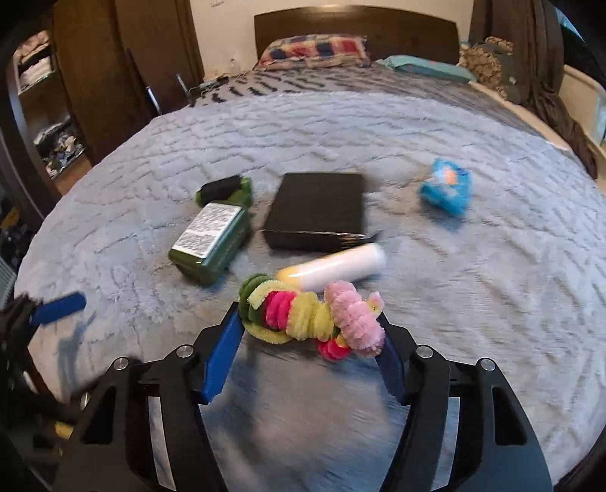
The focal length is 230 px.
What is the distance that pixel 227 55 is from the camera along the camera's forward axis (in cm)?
132.4

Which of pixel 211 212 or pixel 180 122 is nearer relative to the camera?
pixel 211 212

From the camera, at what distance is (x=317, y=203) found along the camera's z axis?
16.8cm

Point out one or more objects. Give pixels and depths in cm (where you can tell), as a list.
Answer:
- white label (210, 242): 15.0 cm
- grey fuzzy bedspread (473, 287): 12.5 cm
- blue wrapper (447, 187): 16.9 cm
- flat black box (316, 211): 16.2 cm
- black-and-green roll (224, 189): 19.7 cm
- dark wardrobe (94, 76)

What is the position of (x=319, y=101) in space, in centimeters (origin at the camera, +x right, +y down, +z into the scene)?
(3.6, -32.0, 43.3)

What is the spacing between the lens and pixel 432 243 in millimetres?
156

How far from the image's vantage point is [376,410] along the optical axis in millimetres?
90

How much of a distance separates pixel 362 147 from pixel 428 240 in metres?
0.161

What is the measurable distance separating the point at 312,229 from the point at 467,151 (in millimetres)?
278

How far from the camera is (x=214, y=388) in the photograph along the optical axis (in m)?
0.065

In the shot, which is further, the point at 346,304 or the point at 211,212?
the point at 211,212

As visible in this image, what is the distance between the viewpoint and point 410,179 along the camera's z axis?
8.28 inches

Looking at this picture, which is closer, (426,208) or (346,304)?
(346,304)

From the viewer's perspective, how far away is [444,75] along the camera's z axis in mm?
854

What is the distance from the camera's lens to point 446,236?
6.23 inches

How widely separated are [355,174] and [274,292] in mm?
126

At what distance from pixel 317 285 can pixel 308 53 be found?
1.410 m

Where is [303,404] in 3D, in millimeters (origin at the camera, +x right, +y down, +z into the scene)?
(0, 78, 98)
